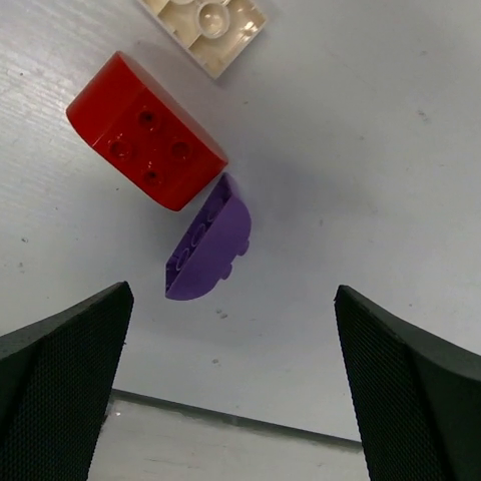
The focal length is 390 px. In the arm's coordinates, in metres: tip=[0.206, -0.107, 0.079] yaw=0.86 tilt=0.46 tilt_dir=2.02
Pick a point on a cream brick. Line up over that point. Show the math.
Cream brick: pixel (208, 22)
Spot straight below the gripper: (219, 243)
Error right in the image ≈ 0.000 m
Error up in the image ≈ 0.091 m
Image right, in the arm's axes = (cos(yaw), sin(yaw)) = (cos(0.86), sin(0.86)) = (0.652, 0.758)
Image up, in the arm's axes = (-sin(yaw), cos(yaw)) = (-0.758, 0.652)
Move = error right * image right + error up * image up = 0.000 * (0.652, 0.758) + 0.091 * (-0.758, 0.652) = (-0.069, 0.059) m
Target = tip + move = (0.206, -0.107) + (-0.069, 0.059) = (0.137, -0.048) m
Length of the move = sqrt((-0.069)^2 + 0.059^2) = 0.091 m
Already lined up (within 0.02 m)? 0.091 >= 0.02, so no
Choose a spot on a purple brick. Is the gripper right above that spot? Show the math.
Purple brick: pixel (208, 241)
Spot straight below the gripper: (219, 243)
Error right in the image ≈ -0.005 m
Error up in the image ≈ 0.001 m
Image right, in the arm's axes = (cos(yaw), sin(yaw)) = (cos(0.86), sin(0.86)) = (0.652, 0.758)
Image up, in the arm's axes = (-sin(yaw), cos(yaw)) = (-0.758, 0.652)
Move = error right * image right + error up * image up = -0.005 * (0.652, 0.758) + 0.001 * (-0.758, 0.652) = (-0.004, -0.003) m
Target = tip + move = (0.206, -0.107) + (-0.004, -0.003) = (0.202, -0.110) m
Length of the move = sqrt((-0.004)^2 + (-0.003)^2) = 0.005 m
Lined up (within 0.02 m)? 0.005 < 0.02, so yes
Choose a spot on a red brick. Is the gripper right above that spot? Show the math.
Red brick: pixel (145, 145)
Spot straight below the gripper: (219, 243)
Error right in the image ≈ -0.028 m
Error up in the image ≈ 0.048 m
Image right, in the arm's axes = (cos(yaw), sin(yaw)) = (cos(0.86), sin(0.86)) = (0.652, 0.758)
Image up, in the arm's axes = (-sin(yaw), cos(yaw)) = (-0.758, 0.652)
Move = error right * image right + error up * image up = -0.028 * (0.652, 0.758) + 0.048 * (-0.758, 0.652) = (-0.055, 0.010) m
Target = tip + move = (0.206, -0.107) + (-0.055, 0.010) = (0.151, -0.097) m
Length of the move = sqrt((-0.055)^2 + 0.010^2) = 0.056 m
Lined up (within 0.02 m)? 0.056 >= 0.02, so no
